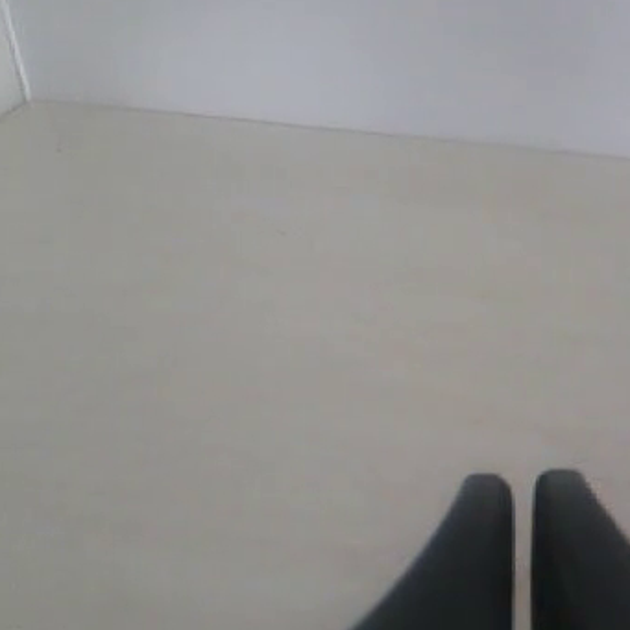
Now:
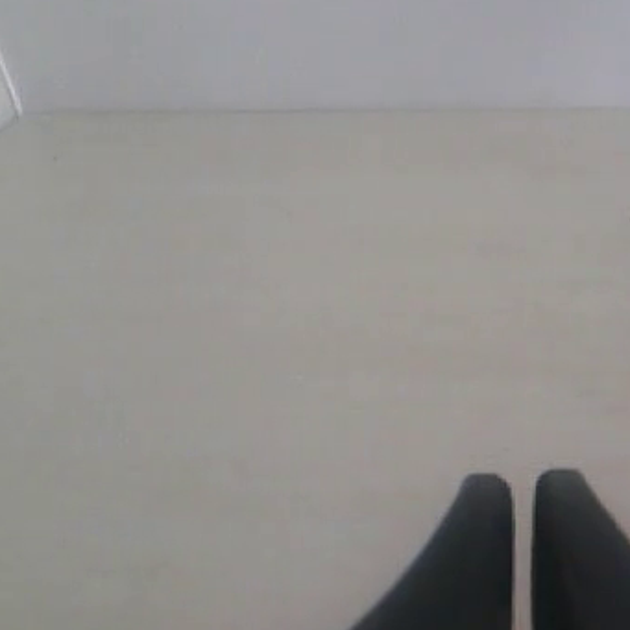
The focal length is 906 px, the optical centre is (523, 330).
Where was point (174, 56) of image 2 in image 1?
[191, 58]
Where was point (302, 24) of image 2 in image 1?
[323, 41]
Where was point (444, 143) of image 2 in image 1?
[454, 175]
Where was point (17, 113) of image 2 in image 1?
[25, 98]
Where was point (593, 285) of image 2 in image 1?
[593, 341]
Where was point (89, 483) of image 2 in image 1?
[59, 502]
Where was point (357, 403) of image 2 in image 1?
[343, 443]
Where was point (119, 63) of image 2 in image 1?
[134, 59]
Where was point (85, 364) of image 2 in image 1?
[68, 373]
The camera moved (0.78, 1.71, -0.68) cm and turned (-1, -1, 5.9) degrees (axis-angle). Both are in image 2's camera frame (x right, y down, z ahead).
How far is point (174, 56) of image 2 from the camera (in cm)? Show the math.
In image 1: (191, 58)
Lens distortion: small
Without the rotation = (191, 58) rotated by (1, 1, -5.9) degrees = (180, 77)
Disparity in y = 77 - 56 = 21 px
Pixels from centre = 77 - 330 = -253 px
Depth = (focal length * move down - pixels from centre * move ahead) / disparity = (906 * 1.71 - (-253) * (-0.68)) / 21 = (1549.26 - 172.04) / 21 = 1377.22 / 21 = 65.6 cm
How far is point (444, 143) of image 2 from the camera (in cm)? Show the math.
In image 1: (454, 175)
Lens distortion: small
Without the rotation = (454, 175) rotated by (1, 1, -5.9) degrees = (453, 166)
Disparity in y = 166 - 143 = 23 px
Pixels from centre = 166 - 330 = -164 px
Depth = (focal length * move down - pixels from centre * move ahead) / disparity = (906 * 1.71 - (-164) * (-0.68)) / 23 = (1549.26 - 111.52) / 23 = 1437.74 / 23 = 62.5 cm
